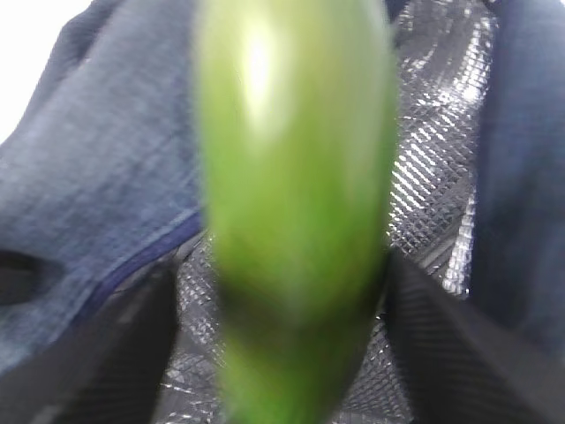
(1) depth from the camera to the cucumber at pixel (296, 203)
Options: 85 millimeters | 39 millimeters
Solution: 85 millimeters
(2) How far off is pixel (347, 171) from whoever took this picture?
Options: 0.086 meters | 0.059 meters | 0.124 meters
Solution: 0.086 meters
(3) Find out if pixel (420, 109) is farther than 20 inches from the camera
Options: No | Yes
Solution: No
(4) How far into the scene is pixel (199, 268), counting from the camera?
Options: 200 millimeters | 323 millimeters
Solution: 323 millimeters
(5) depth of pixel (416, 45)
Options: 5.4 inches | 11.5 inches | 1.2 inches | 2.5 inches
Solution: 11.5 inches
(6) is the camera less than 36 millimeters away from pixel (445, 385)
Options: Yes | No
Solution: No
